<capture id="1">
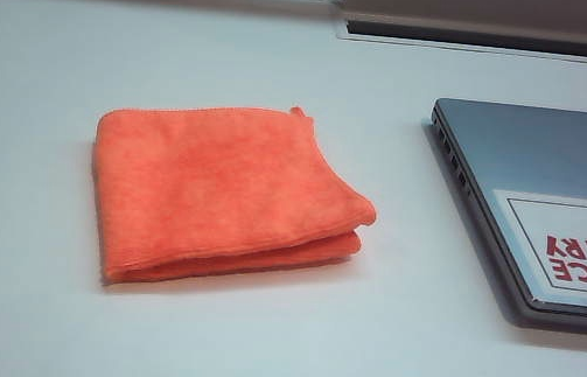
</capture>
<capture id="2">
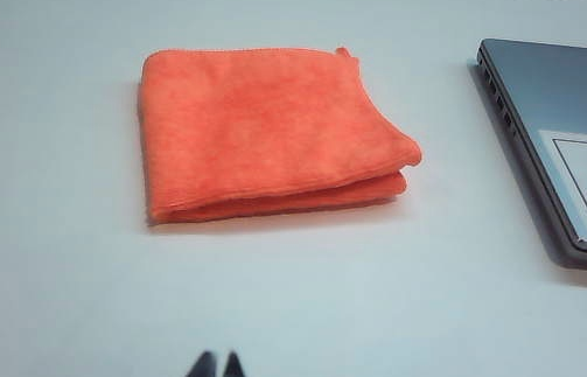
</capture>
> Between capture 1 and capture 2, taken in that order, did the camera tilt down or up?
down
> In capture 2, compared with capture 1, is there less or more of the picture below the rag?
more
